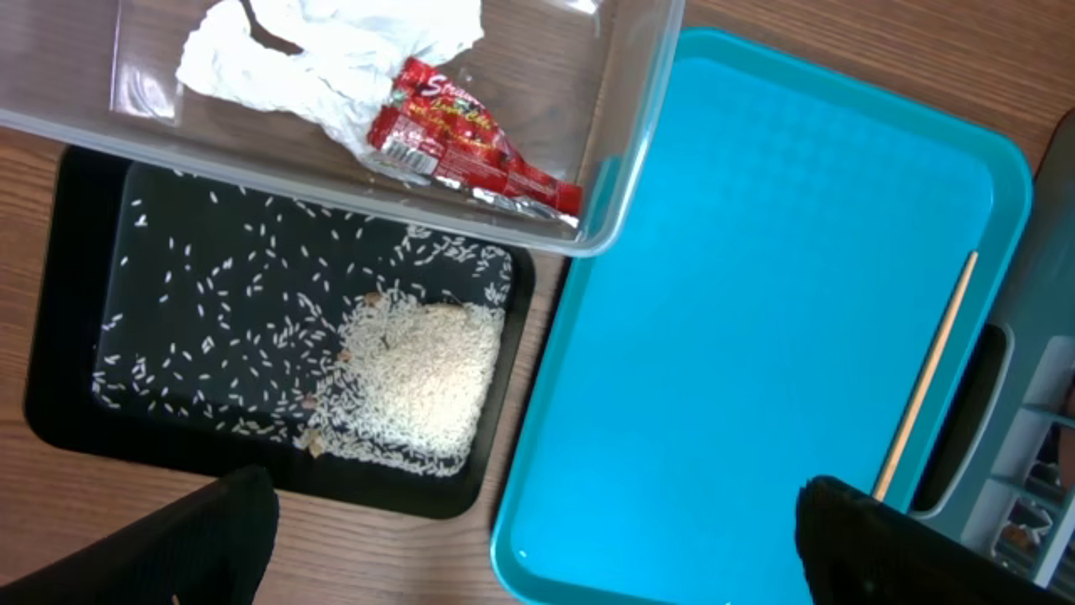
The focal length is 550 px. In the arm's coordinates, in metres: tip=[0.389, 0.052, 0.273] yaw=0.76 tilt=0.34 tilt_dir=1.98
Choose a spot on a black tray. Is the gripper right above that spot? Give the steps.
Black tray: pixel (84, 427)
Going straight down, the gripper lands at: (489, 297)
Offset right in the image ≈ -0.259 m
Offset up in the image ≈ -0.082 m
Image right, in the arm's axes = (cos(yaw), sin(yaw)) = (cos(0.76), sin(0.76)) = (0.725, 0.689)
Image up, in the arm's axes = (-sin(yaw), cos(yaw)) = (-0.689, 0.725)
Move = offset right × image right + offset up × image up = -0.259 × (0.725, 0.689) + (-0.082) × (-0.689, 0.725) = (-0.131, -0.238) m
Target = tip + move = (0.389, 0.052) + (-0.131, -0.238) = (0.258, -0.186) m
Length of the move = √((-0.131)² + (-0.238)²) = 0.272 m
Lined up (within 0.02 m)? 0.272 ≥ 0.02, so no
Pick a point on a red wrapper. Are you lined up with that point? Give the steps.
Red wrapper: pixel (439, 135)
Going straight down, the gripper lands at: (489, 297)
Offset right in the image ≈ -0.031 m
Offset up in the image ≈ 0.101 m
Image right, in the arm's axes = (cos(yaw), sin(yaw)) = (cos(0.76), sin(0.76)) = (0.725, 0.689)
Image up, in the arm's axes = (-sin(yaw), cos(yaw)) = (-0.689, 0.725)
Move = offset right × image right + offset up × image up = -0.031 × (0.725, 0.689) + 0.101 × (-0.689, 0.725) = (-0.092, 0.052) m
Target = tip + move = (0.389, 0.052) + (-0.092, 0.052) = (0.297, 0.104) m
Length of the move = √((-0.092)² + 0.052²) = 0.106 m
Lined up (within 0.02 m)? 0.106 ≥ 0.02, so no
